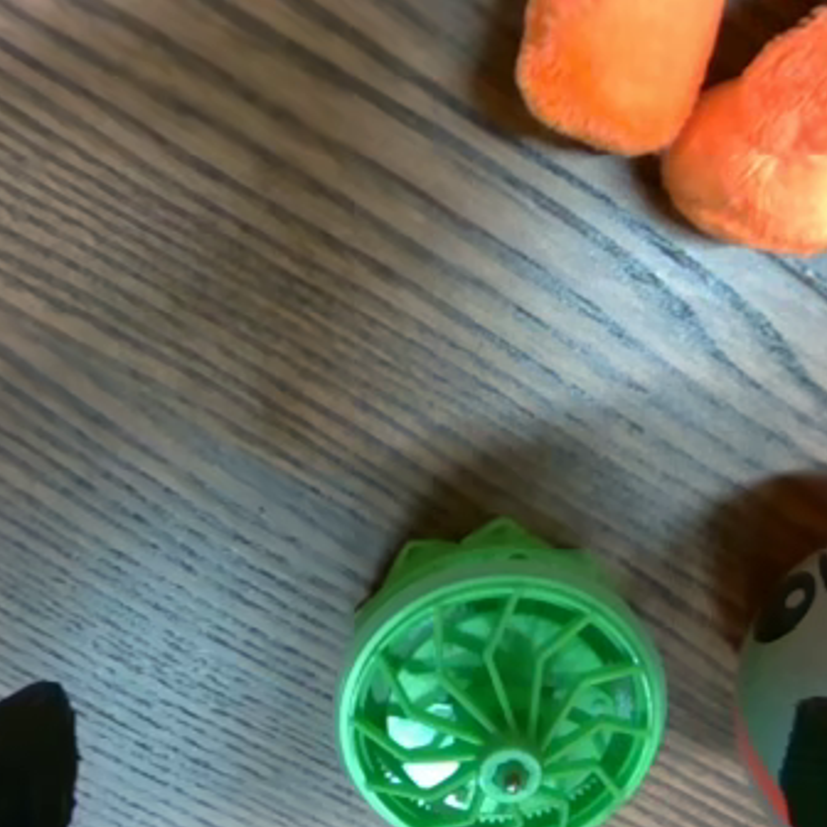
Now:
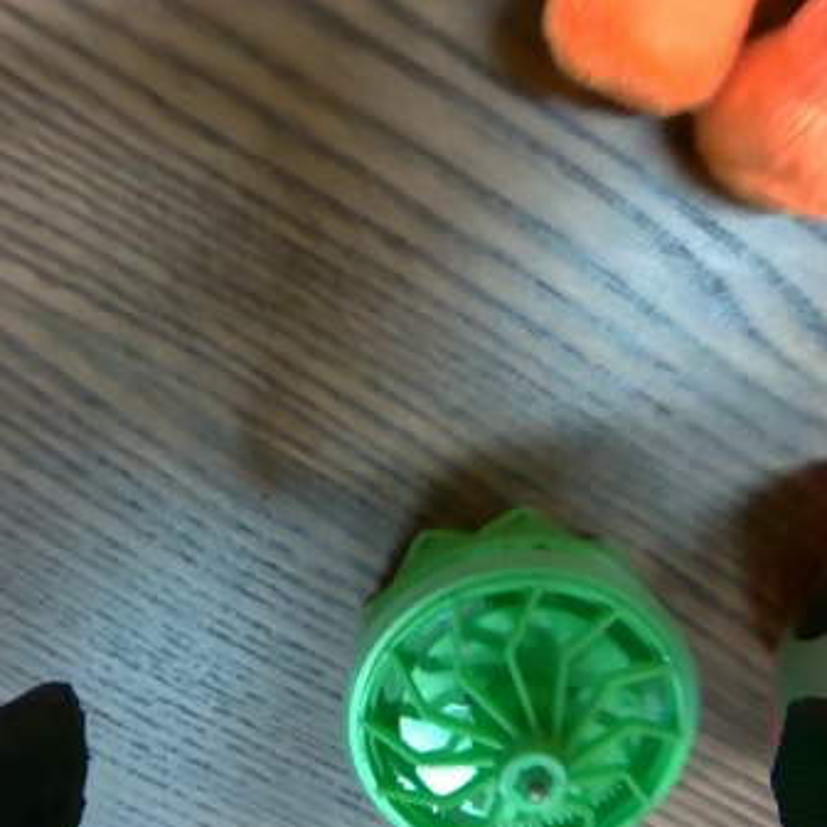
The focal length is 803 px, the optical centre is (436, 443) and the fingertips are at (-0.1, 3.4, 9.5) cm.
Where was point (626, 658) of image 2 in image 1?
[598, 659]
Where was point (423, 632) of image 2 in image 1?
[408, 636]
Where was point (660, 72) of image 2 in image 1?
[623, 120]
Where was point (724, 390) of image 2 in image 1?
[692, 408]
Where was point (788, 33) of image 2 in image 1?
[738, 88]
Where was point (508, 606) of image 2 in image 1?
[487, 612]
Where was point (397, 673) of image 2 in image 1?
[384, 674]
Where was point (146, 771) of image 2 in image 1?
[148, 769]
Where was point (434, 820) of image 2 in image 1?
[419, 813]
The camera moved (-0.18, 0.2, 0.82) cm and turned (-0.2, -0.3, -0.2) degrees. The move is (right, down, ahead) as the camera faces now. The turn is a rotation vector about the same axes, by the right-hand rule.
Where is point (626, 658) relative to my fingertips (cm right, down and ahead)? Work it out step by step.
Same point in image 1: (598, 659)
Lens distortion: small
With the camera's turn undone = (598, 659) rotated by (0.2, 0.3, 0.2) degrees = (601, 657)
Shift in x = 601 - 626 = -25 px
Pixels from centre = 601 - 436 = 165 px
Depth = (focal length * move right - pixels from centre * move ahead) / shift = (803 * (-0.18) - 165 * 0.82) / (-25) = (-144.54 - 135.3) / (-25) = -279.84 / (-25) = 11.2 cm
Right of the camera = (x - centre x) * depth / focal length = (626 - 436) * 11.2 / 803 = 2.7 cm
Down from the camera = (y - centre y) * depth / focal length = (658 - 443) * 11.2 / 803 = 3.0 cm
From the fingertips = (right, down, depth) - fingertips = (2.7, 3.0, 11.2) - (-0.1, 3.4, 9.5) = (2.8, -0.4, 1.7) cm
Between the fingers? no
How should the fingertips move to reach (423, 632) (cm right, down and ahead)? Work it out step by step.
Same point in image 1: (408, 636)
Lens distortion: small
With the camera's turn undone = (408, 636) rotated by (0.2, 0.3, 0.2) degrees = (412, 633)
Shift in x = 412 - 423 = -11 px
Pixels from centre = 412 - 436 = -24 px
Depth = (focal length * move right - pixels from centre * move ahead) / shift = (803 * (-0.18) - (-24) * 0.82) / (-11) = (-144.54 - (-19.68)) / (-11) = -124.86 / (-11) = 11.4 cm
Right of the camera = (x - centre x) * depth / focal length = (423 - 436) * 11.4 / 803 = -0.2 cm
Down from the camera = (y - centre y) * depth / focal length = (632 - 443) * 11.4 / 803 = 2.7 cm
From the fingertips = (right, down, depth) - fingertips = (-0.2, 2.7, 11.4) - (-0.1, 3.4, 9.5) = (-0.1, -0.7, 1.9) cm
Between the fingers? no
